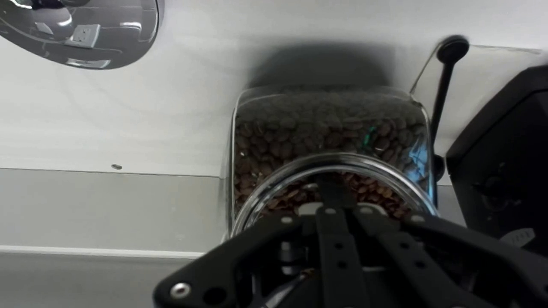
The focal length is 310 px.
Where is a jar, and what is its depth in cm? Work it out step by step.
Location: (311, 129)
Endpoints: (226, 163), (431, 142)
Apparent size = √((431 − 226)² + (163 − 142)²) = 206 px
Actual size ≈ 13.0 cm
Depth = focal length × actual size ÷ apparent size = 310 × 13.0 ÷ 206 = 19.6 cm
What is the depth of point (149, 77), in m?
0.27
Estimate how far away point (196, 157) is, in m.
0.36
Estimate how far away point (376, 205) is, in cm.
17.5
